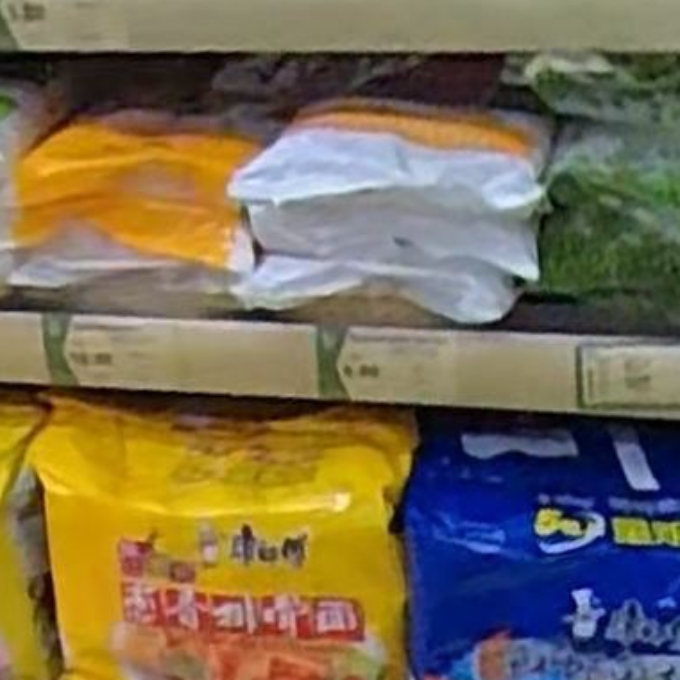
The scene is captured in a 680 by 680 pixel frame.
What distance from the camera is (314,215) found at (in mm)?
644

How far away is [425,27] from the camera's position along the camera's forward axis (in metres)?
0.61

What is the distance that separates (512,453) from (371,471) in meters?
0.08

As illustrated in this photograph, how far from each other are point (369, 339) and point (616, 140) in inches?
5.81

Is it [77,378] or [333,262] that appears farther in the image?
[77,378]

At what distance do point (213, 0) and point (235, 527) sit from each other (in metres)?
0.26

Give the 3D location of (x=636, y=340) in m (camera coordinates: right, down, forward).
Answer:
(0.140, 0.001, 0.673)

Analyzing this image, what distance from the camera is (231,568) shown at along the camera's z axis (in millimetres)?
718

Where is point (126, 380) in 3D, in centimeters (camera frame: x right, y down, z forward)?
(-11.2, 2.1, 73.0)

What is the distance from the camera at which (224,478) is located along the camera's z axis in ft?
2.40

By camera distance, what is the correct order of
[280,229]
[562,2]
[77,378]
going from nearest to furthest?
[562,2]
[280,229]
[77,378]

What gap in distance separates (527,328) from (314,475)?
13.9 centimetres

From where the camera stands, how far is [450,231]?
25.09 inches

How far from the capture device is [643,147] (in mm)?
654

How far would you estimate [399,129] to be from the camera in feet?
2.09

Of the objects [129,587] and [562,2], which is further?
[129,587]

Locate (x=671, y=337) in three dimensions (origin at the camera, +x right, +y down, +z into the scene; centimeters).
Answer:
(15.6, -0.1, 67.1)

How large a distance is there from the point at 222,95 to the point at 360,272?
12.7 centimetres

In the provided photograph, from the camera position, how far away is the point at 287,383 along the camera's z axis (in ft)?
2.35

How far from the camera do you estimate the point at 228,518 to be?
711mm

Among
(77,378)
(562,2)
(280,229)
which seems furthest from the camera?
(77,378)

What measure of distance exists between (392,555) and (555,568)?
0.279 ft

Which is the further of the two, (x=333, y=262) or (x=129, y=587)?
(x=129, y=587)
